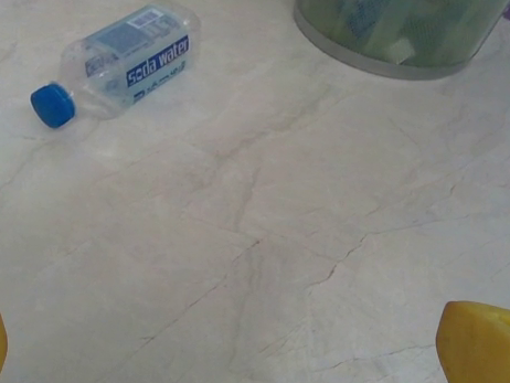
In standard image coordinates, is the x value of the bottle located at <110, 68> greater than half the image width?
no

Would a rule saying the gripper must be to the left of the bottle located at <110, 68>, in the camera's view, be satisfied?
no

